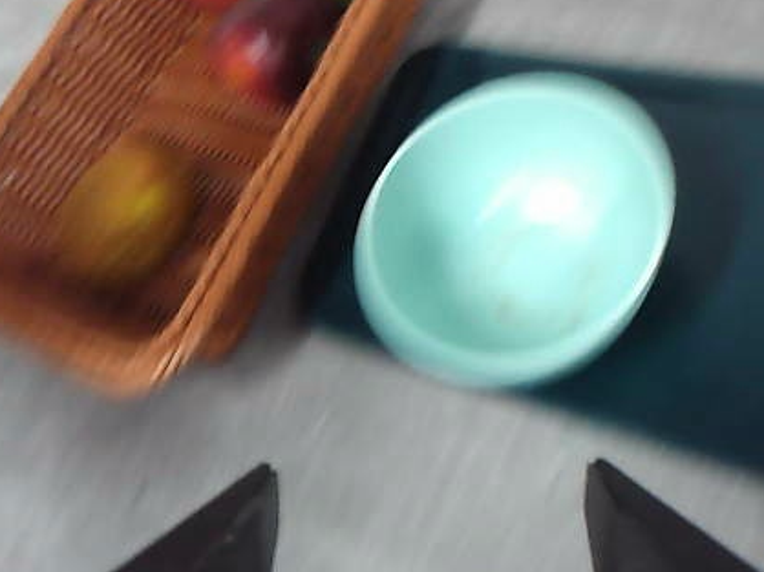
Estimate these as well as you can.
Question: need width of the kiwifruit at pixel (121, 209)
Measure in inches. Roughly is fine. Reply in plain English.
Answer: The kiwifruit at pixel (121, 209) measures 3 inches across.

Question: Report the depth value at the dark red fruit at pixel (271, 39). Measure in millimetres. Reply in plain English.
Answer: The camera sees the dark red fruit at pixel (271, 39) at a depth of 394 millimetres.

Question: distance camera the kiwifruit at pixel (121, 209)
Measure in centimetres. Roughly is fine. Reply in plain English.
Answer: The depth of the kiwifruit at pixel (121, 209) is 40 centimetres.

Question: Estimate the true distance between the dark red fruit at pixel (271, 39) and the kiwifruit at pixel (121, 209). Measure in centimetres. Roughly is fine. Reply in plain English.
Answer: distance from the dark red fruit at pixel (271, 39) to the kiwifruit at pixel (121, 209) is roughly 11 centimetres

